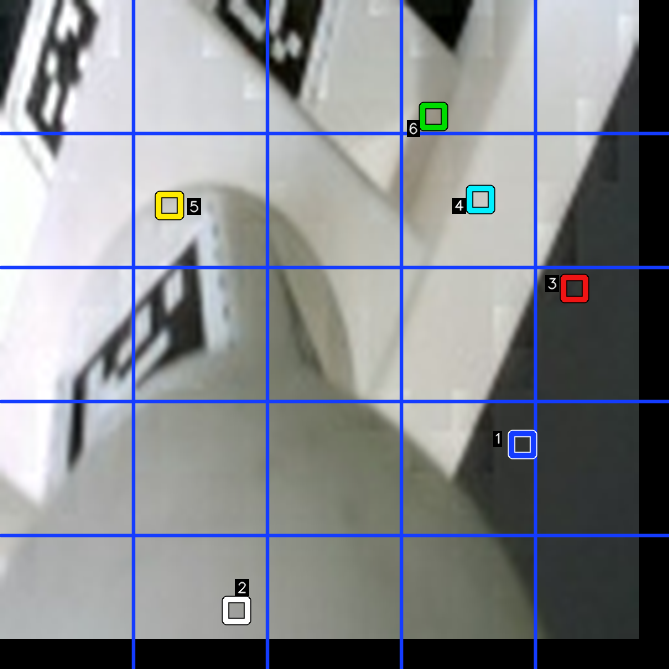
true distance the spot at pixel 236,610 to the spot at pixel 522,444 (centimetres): 16.7
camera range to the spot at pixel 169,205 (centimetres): 10.7
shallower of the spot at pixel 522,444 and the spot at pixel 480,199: spot at pixel 480,199
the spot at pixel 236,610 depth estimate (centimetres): 5.9
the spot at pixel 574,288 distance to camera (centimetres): 20.8
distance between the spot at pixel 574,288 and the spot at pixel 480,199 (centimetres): 5.1
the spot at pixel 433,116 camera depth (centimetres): 18.5
